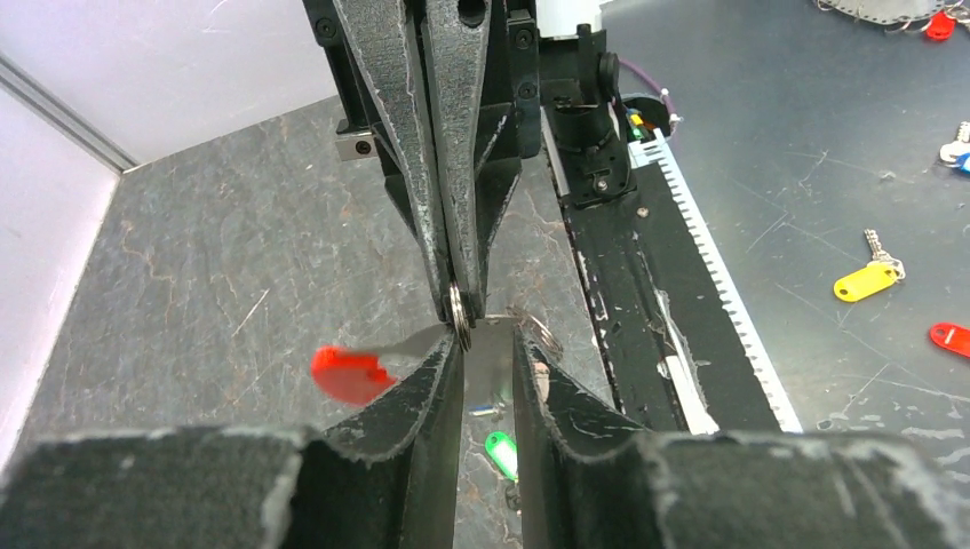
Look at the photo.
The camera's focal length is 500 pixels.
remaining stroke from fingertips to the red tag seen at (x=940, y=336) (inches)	5
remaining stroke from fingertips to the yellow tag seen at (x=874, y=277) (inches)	7
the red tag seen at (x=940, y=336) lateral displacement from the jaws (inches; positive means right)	14
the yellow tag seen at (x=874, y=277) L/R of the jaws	right
